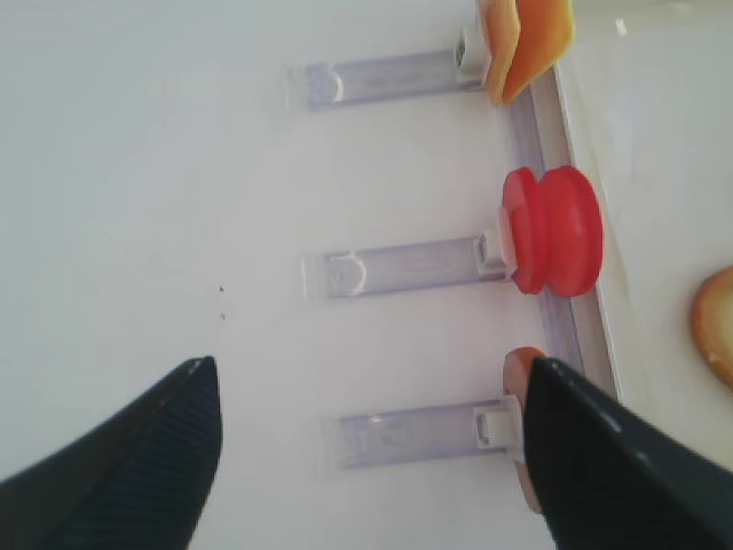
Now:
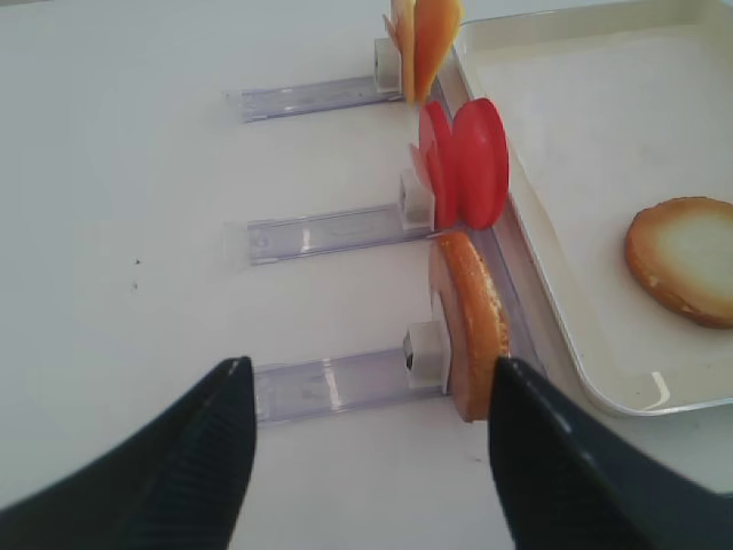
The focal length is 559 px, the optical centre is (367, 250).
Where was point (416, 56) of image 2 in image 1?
[511, 66]
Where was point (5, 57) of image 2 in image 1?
out of view
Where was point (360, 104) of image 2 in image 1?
[436, 95]
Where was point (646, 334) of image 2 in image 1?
[694, 402]
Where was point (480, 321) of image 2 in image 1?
hidden
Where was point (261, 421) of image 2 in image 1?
[347, 463]
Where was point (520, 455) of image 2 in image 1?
on the gripper
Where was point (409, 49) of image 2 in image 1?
[505, 61]
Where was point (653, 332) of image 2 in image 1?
[700, 401]
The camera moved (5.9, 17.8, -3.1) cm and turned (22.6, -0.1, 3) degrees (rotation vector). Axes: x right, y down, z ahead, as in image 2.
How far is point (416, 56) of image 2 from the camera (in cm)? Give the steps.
In image 1: (511, 66)
Lens distortion: small
With the camera's turn undone = (511, 66) rotated by (-22.6, 0.1, -3) degrees = (501, 286)
Shift in y = 286 - 56 = 230 px
Pixels from centre = 286 - 250 = 36 px
Depth = (focal length * move down - pixels from centre * move ahead) / shift = (559 * 17.8 - 36 * (-3.1)) / 230 = (9950.2 - (-111.6)) / 230 = 10061.8 / 230 = 43.7 cm
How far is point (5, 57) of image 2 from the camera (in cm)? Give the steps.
In image 1: out of view, so can't triangulate
Estimated depth ~ 54.1 cm
